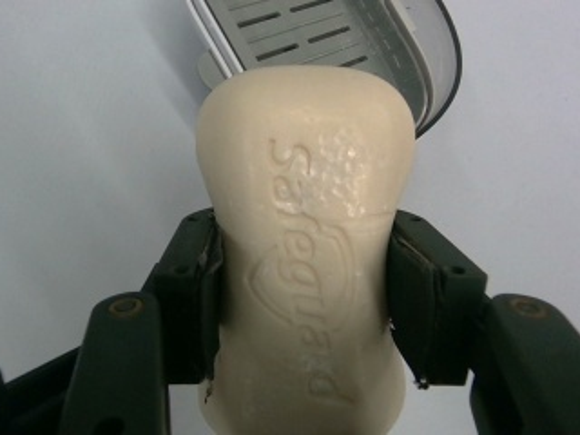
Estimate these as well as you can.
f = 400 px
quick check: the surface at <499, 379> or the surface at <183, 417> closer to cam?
the surface at <499, 379>
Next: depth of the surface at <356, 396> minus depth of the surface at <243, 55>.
about -0.066 meters
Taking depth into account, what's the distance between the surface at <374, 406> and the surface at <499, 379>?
about 0.031 meters
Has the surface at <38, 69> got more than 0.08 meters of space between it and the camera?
yes
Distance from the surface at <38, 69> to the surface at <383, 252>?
about 0.192 meters
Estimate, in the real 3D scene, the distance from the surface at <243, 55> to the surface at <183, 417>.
about 0.165 meters
